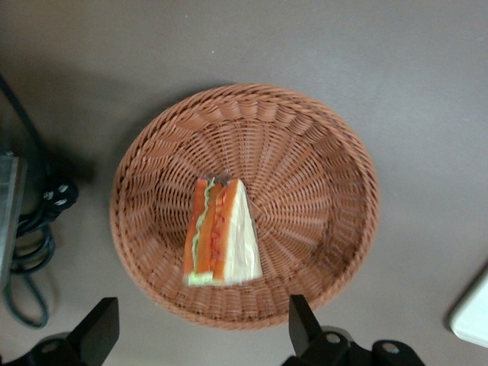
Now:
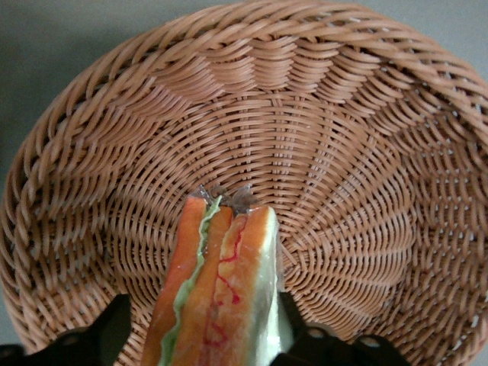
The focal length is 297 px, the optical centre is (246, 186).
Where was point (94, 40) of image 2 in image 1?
[142, 107]
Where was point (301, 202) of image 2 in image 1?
[258, 176]
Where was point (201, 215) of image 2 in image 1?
[205, 187]
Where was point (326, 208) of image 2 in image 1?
[273, 178]
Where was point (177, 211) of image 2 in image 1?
[192, 190]
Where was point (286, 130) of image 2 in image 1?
[244, 139]
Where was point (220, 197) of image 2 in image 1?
[214, 177]
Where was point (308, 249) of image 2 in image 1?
[267, 203]
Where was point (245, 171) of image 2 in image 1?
[226, 163]
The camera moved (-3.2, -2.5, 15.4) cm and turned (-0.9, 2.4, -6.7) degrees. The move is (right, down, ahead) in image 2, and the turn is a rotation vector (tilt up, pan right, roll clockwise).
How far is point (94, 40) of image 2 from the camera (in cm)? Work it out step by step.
In image 1: (142, 107)
Lens distortion: small
Corrected for the turn = (142, 107) rotated by (0.9, -2.4, 6.7) degrees = (138, 88)
Disparity in y = 88 - 40 = 48 px
Pixels from centre = 88 - 186 = -98 px
Depth = (focal length * move down - pixels from centre * move ahead) / disparity = (297 * (-2.5) - (-98) * 15.4) / 48 = (-742.5 - (-1509.2)) / 48 = 766.7 / 48 = 16.0 cm
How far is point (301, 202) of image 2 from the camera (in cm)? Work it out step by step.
In image 1: (258, 176)
Lens distortion: small
Corrected for the turn = (258, 176) rotated by (0.9, -2.4, 6.7) degrees = (247, 172)
Disparity in x = 247 - 301 = -54 px
Pixels from centre = 247 - 246 = 1 px
Depth = (focal length * move right - pixels from centre * move ahead) / disparity = (297 * (-3.2) - 1 * 15.4) / (-54) = (-950.4 - 15.4) / (-54) = -965.8 / (-54) = 17.9 cm
